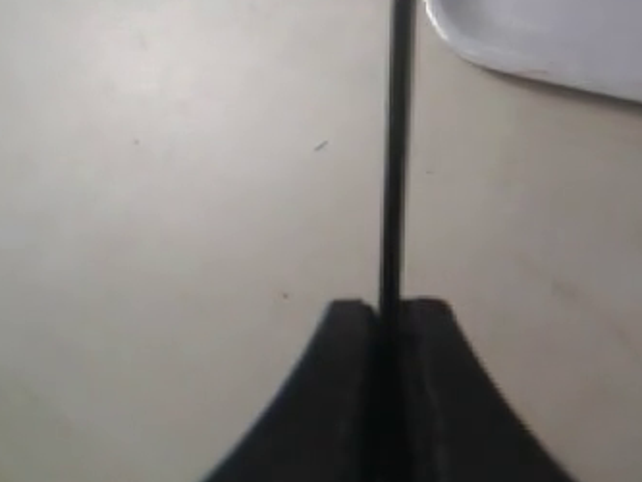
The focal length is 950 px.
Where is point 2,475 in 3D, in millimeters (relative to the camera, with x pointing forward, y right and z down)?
(349, -107, 78)

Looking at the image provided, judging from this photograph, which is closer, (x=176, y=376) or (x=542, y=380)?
(x=542, y=380)

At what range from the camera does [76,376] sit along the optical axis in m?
0.34

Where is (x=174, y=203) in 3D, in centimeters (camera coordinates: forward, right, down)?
(33.6, -5.1, -1.3)

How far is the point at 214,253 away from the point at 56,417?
78 mm

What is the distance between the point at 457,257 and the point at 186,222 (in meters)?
0.10

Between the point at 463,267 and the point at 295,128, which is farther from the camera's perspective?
the point at 295,128

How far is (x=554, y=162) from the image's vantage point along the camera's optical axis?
272mm

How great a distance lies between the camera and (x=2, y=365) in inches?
14.11

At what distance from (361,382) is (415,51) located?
0.723 feet

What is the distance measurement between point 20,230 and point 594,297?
0.711 ft

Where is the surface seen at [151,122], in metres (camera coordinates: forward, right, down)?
(0.349, -0.062, -0.043)

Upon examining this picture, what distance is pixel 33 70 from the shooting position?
1.256ft

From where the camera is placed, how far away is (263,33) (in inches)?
13.10

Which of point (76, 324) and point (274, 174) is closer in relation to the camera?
point (274, 174)

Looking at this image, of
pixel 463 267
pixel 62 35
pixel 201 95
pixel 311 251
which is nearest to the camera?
pixel 463 267

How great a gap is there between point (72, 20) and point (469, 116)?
0.18m

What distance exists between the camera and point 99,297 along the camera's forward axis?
344mm

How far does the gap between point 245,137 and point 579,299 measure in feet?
0.42

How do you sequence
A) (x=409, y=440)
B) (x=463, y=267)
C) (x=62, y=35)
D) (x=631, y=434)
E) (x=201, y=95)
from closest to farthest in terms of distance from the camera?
(x=409, y=440) → (x=631, y=434) → (x=463, y=267) → (x=201, y=95) → (x=62, y=35)

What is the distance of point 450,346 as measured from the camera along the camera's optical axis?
0.339 feet

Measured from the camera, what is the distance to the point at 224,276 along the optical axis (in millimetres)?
320

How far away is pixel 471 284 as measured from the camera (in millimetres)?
278
